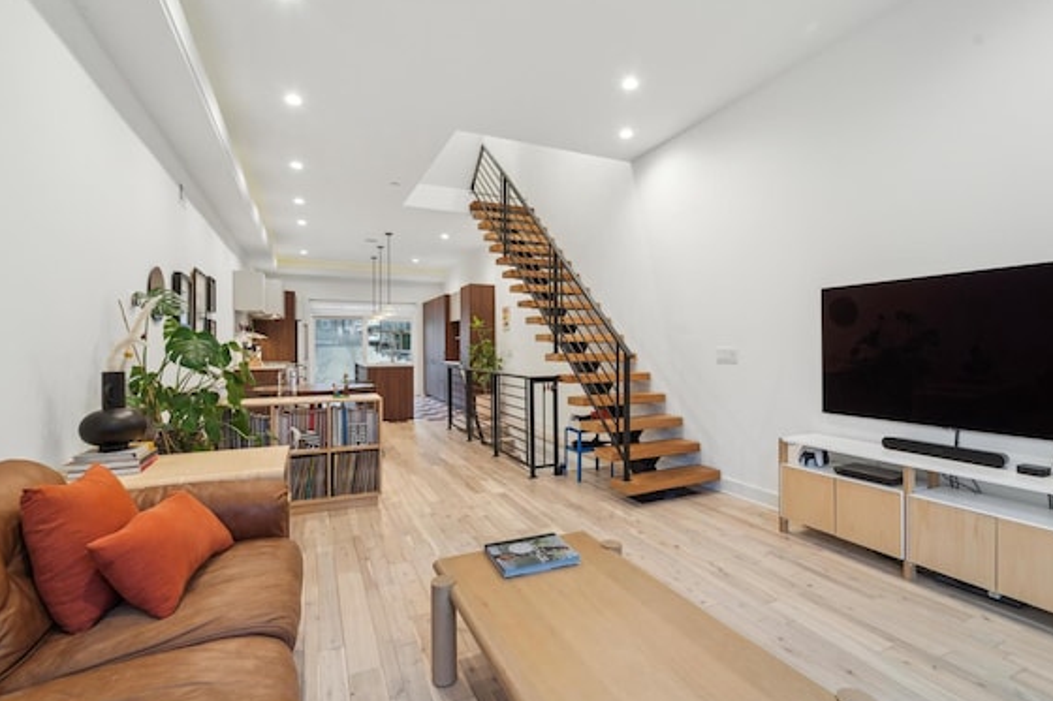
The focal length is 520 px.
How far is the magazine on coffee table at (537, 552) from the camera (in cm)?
198.9
